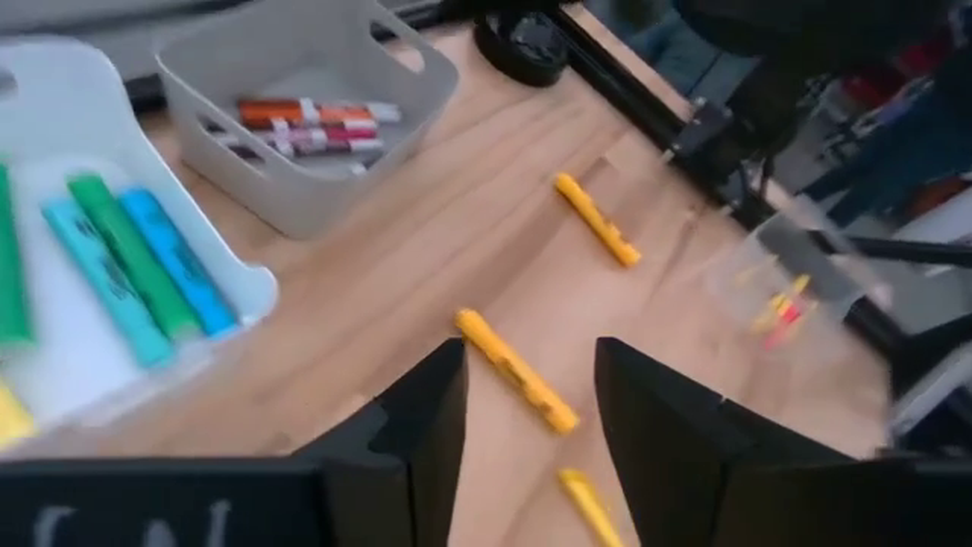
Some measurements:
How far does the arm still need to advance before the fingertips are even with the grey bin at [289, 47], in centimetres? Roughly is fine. 35
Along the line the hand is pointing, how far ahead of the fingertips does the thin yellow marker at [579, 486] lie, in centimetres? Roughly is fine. 18
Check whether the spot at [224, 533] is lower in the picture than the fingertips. Yep
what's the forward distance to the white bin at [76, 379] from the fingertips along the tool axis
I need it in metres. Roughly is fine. 0.12
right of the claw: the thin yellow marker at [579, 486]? Yep
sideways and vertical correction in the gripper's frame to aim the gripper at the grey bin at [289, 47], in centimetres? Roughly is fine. left: 18 / up: 10
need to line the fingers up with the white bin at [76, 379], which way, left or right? left
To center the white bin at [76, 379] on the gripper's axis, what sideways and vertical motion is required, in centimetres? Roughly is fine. left: 23 / down: 8
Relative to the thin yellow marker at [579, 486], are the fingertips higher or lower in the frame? Higher
